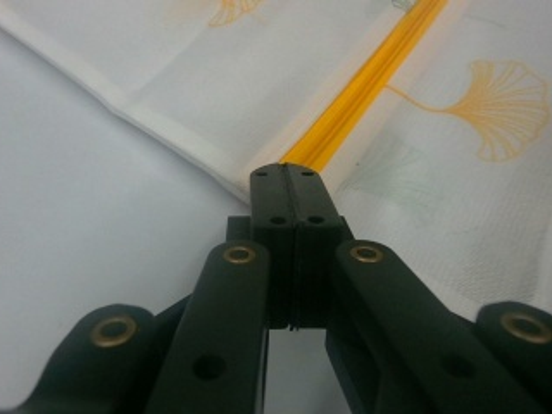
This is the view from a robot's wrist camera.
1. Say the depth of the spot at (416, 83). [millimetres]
158 mm
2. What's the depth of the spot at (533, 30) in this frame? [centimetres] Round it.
18 cm
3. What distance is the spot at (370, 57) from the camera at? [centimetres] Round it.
16 cm
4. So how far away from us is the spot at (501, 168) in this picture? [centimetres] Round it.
14 cm
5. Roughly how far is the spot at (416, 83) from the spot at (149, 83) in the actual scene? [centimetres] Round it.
11 cm
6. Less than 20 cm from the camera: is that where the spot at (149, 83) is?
yes
